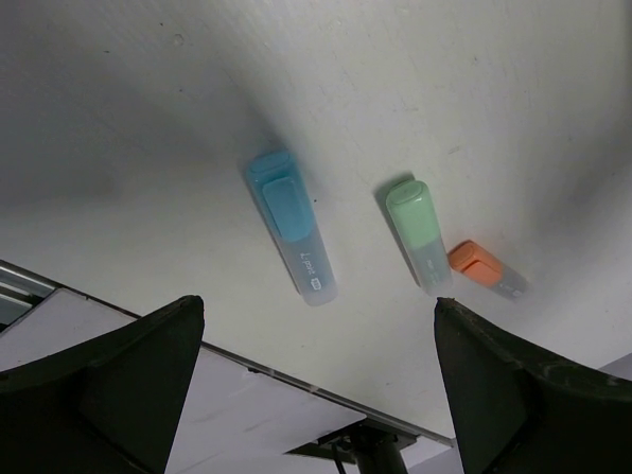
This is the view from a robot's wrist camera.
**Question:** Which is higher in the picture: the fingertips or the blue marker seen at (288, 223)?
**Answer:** In the picture, the blue marker seen at (288, 223) appears higher than the fingertips.

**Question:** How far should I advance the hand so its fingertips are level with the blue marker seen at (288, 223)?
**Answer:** Close to 60 mm.

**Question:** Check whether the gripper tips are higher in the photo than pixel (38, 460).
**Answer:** Yes.

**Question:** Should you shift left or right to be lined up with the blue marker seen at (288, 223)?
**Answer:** I'm going with left.

